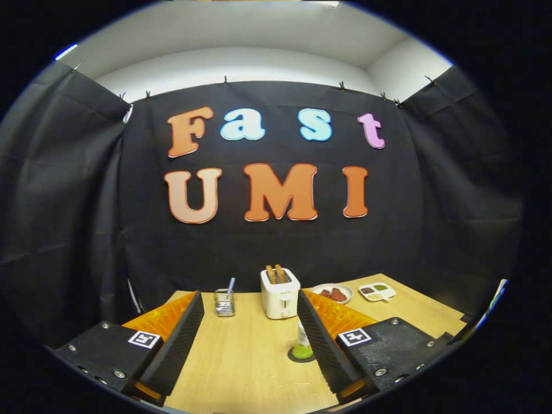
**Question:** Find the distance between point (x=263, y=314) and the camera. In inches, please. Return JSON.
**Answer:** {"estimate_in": 22.8}

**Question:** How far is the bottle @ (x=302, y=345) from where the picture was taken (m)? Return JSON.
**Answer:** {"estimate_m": 0.333}

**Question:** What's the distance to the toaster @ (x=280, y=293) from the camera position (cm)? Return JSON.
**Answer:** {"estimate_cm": 53.5}

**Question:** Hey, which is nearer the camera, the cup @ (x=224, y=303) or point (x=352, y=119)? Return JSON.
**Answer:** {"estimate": "cup @ (x=224, y=303)"}

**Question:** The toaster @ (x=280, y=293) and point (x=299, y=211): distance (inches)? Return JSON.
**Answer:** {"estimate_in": 17.7}

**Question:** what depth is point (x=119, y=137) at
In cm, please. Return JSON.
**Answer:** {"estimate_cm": 76.6}

